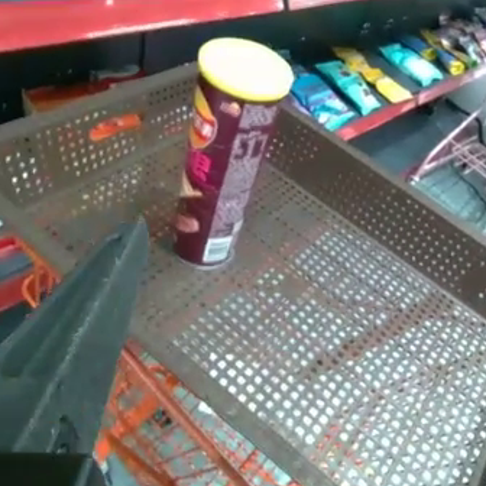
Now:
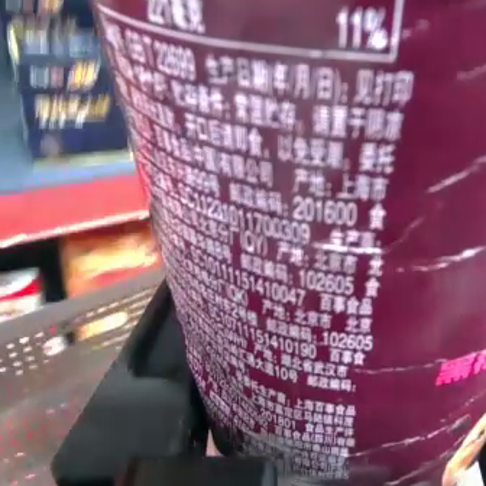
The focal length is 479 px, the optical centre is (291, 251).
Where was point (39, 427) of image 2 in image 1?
[100, 188]
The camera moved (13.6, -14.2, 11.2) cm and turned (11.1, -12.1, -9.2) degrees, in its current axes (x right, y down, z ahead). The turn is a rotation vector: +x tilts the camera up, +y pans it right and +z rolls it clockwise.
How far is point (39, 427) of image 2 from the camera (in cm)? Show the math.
Match in image 1: (100, 188)
Lens distortion: small
With the camera's turn undone = (100, 188) rotated by (-11.1, 12.1, 9.2) degrees = (215, 262)
Parallax in x = 215 - 39 = 176 px
Pixels from centre = 215 - 291 = -76 px
Depth = (focal length × move right - pixels from centre × move ahead) / parallax = (479 × 13.6 - (-76) × 11.2) / 176 = (6514.4 - (-851.2)) / 176 = 7365.6 / 176 = 41.9 cm
